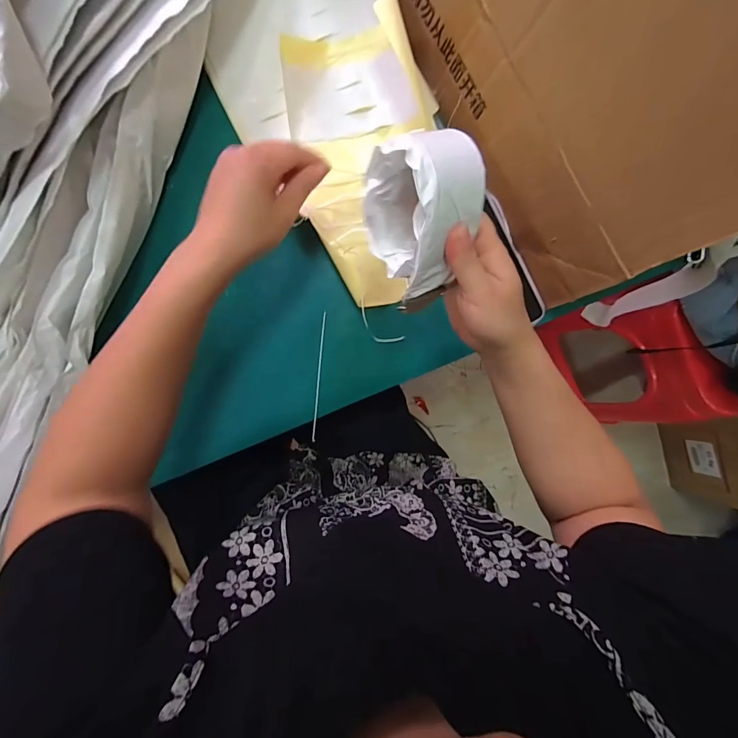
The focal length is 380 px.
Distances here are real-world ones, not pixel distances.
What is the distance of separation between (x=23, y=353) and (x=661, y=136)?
1.846 feet

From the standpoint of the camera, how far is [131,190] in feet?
1.152

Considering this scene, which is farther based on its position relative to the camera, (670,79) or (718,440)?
(718,440)

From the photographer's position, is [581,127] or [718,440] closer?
[581,127]

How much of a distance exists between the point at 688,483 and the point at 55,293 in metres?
1.641

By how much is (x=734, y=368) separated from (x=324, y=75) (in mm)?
836

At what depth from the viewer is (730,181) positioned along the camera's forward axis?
0.853ft

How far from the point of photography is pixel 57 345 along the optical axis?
1.158 feet

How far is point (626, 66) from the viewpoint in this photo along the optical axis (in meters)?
0.280

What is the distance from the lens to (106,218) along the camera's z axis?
33.6cm

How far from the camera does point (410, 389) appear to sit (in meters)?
1.162

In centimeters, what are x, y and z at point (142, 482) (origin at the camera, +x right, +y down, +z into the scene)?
(-17.7, 8.8, 29.3)

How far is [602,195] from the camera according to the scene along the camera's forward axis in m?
0.331

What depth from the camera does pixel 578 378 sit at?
1.353 meters

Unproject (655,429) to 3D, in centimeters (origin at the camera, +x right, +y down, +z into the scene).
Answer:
(96.1, 20.3, 125.8)

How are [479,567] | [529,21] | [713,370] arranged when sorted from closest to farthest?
1. [479,567]
2. [529,21]
3. [713,370]

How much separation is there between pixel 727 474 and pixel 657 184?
1197 millimetres

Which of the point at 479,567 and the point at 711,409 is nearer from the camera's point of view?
the point at 479,567

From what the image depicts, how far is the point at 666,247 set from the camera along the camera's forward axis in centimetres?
31.0

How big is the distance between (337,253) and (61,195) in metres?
0.252

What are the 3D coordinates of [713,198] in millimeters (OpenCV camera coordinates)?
(249, -123, 272)

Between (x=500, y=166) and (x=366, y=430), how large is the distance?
1.333ft

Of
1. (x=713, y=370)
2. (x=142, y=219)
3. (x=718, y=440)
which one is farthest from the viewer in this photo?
(x=718, y=440)
